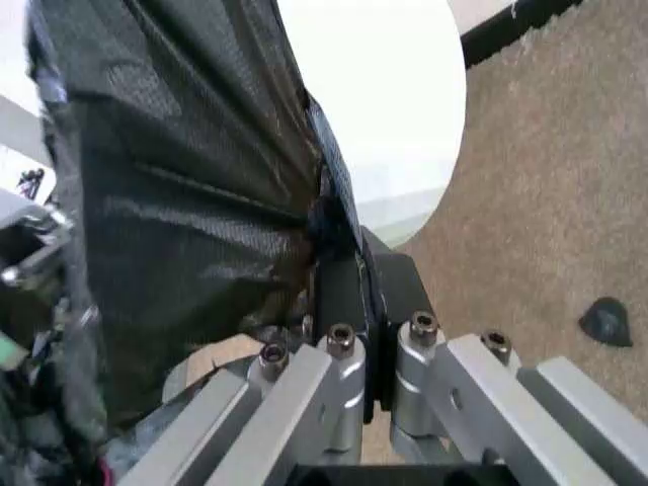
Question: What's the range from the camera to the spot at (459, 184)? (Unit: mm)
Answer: 515 millimetres.

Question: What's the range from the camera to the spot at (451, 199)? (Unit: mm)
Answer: 516 millimetres.

